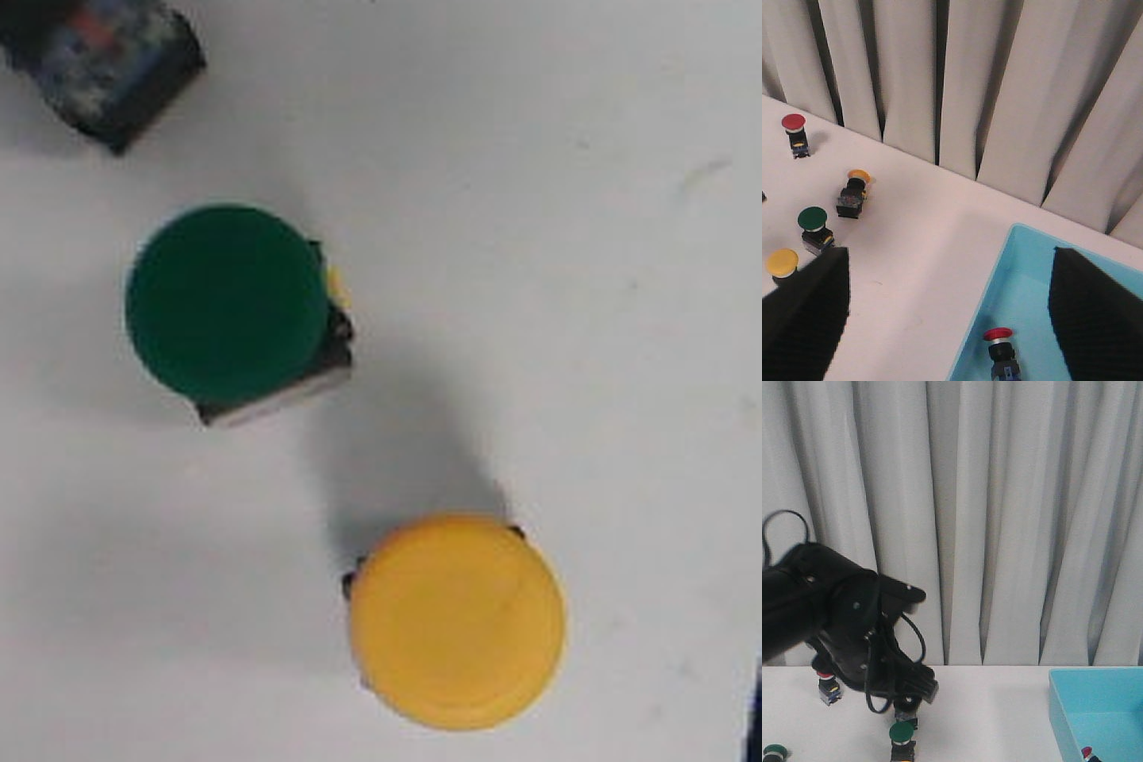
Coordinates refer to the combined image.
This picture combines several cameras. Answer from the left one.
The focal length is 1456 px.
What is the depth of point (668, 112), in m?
0.347
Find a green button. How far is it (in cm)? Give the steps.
Pixel: (233, 310)
Endpoints: (192, 208), (268, 403)
Apparent size = √((268 - 192)² + (403 - 208)²) = 209 px
Physical size ≈ 4.0 cm
Distance from the camera = focal length × physical size / apparent size = 1456 × 4.0 / 209 = 27.9 cm
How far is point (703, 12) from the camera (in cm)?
34.8
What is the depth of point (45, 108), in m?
0.368
